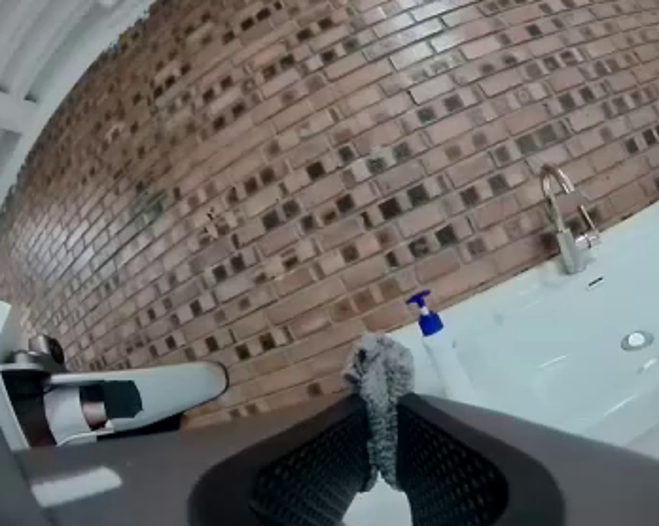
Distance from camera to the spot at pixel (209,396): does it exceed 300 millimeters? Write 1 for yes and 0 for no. 0
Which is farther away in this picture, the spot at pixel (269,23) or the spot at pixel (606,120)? spot at pixel (269,23)
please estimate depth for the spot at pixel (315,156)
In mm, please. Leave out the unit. 746
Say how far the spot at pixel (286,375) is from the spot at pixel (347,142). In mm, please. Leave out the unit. 670
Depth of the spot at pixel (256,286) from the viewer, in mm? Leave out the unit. 822
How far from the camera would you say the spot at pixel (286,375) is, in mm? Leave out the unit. 813
